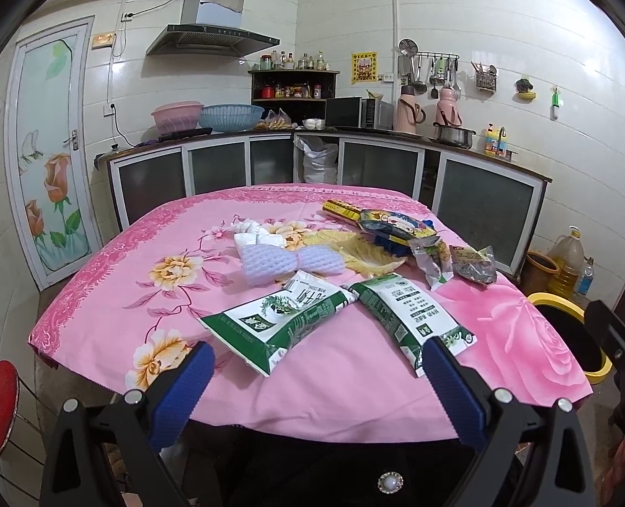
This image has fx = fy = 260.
### How far from the camera would you say the surface at (419,248) is in millimeters? Digits only.
345

### Please verify whether the lens is less than 180 mm from the pink flowered cloth seen at (108,303). Write 1 for yes and 0 for no. Not visible? Then just say "missing".
0

